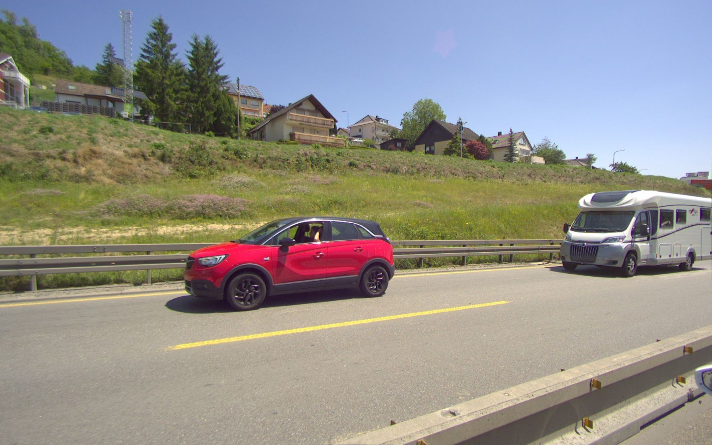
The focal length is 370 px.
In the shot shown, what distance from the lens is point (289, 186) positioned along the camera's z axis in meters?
27.9

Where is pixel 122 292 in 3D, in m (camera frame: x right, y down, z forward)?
(-4.65, 1.27, 7.17)

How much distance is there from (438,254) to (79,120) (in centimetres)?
3104

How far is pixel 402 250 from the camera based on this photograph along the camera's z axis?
787cm

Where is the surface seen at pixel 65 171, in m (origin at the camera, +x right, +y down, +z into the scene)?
(-18.71, -3.31, 23.29)

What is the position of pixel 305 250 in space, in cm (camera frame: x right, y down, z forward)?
(-97, 45, 667)

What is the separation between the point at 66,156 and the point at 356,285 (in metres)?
25.8

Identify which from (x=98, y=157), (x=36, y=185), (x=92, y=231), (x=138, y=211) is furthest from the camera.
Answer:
(x=98, y=157)

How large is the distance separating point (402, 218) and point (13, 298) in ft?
47.2

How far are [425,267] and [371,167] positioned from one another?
3222 cm

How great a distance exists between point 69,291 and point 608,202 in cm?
1557

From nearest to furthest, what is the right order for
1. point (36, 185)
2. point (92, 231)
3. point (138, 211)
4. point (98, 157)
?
point (92, 231) → point (138, 211) → point (36, 185) → point (98, 157)

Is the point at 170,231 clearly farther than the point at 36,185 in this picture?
No

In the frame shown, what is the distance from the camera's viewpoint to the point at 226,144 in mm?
36732

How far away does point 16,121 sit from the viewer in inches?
1025

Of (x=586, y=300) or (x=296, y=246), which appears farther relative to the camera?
(x=586, y=300)

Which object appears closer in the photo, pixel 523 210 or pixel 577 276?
pixel 577 276

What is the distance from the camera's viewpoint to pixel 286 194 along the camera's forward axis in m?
23.1

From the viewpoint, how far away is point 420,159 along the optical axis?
46.2 m

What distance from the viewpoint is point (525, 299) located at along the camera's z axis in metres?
7.24

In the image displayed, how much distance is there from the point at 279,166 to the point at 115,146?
42.6 feet

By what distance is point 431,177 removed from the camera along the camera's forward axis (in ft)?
138

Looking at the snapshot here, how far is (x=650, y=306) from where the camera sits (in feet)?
22.4
